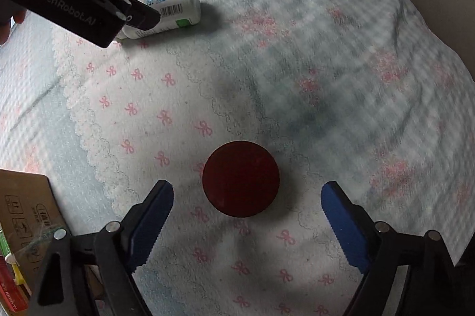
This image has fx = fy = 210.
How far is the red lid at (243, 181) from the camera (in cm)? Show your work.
Actual span: about 5.2 cm
Endpoints: (213, 152), (268, 206)
Span in pixels = sqrt((268 - 213)^2 + (206 - 152)^2) = 77 px
Distance = focal length * actual span / span in pixels = 210 * 5.2 / 77 = 14.2 cm
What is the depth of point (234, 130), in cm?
17.9
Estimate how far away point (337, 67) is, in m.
0.18
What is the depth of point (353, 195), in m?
0.15
